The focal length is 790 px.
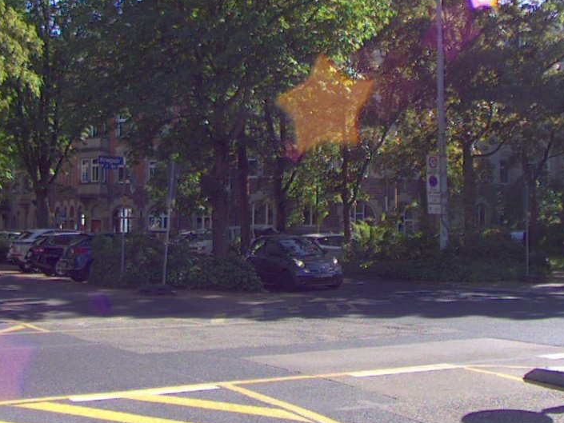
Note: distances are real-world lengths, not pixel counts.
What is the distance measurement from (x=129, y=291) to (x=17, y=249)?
12.3 meters

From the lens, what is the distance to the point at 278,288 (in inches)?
809

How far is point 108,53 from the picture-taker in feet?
67.6

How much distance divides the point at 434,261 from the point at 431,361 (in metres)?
18.3

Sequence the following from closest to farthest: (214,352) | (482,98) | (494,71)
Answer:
(214,352) → (494,71) → (482,98)

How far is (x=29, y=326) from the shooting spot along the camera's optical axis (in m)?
12.0

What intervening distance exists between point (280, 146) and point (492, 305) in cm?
2748

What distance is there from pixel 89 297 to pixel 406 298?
22.5 feet

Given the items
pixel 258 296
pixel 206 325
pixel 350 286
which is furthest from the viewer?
pixel 350 286

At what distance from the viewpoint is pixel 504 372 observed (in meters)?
8.18

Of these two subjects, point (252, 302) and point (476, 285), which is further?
point (476, 285)

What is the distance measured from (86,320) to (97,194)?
49.8 m

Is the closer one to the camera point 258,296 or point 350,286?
point 258,296

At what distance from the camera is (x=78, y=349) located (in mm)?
9389

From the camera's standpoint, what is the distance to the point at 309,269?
21.3 metres

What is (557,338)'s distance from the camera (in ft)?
36.1

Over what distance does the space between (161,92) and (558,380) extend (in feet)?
38.8

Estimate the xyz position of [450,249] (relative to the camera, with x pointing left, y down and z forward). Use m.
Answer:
(-5.50, 1.21, 26.83)

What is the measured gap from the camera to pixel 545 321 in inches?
521

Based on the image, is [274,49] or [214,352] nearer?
[214,352]

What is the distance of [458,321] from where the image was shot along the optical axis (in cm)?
1309

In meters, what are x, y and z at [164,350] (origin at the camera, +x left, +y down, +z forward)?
(1.43, 1.61, 9.36)

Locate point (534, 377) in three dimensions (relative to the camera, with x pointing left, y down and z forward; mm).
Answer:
(-2418, 1555, 7952)
